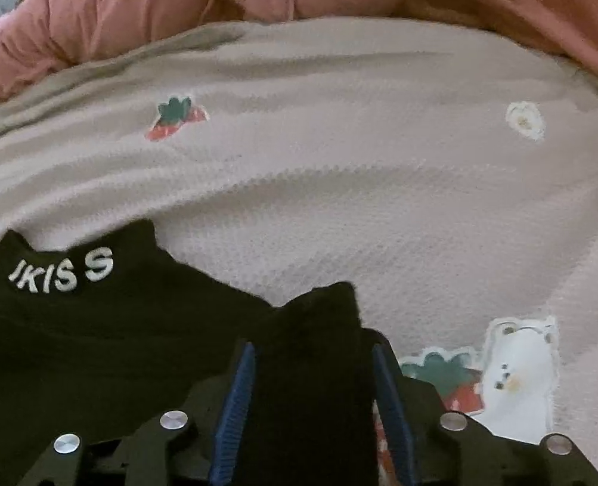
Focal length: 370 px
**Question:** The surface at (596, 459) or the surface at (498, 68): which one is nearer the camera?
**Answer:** The surface at (596, 459)

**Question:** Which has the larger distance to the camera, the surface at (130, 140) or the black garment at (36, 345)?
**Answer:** The surface at (130, 140)

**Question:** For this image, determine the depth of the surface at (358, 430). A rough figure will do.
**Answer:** 12 centimeters

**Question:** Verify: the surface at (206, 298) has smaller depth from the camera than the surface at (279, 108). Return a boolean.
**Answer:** True

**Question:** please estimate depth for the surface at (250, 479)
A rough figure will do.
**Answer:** 11 centimeters

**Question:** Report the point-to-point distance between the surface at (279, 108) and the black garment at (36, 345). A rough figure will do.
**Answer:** 23 centimeters

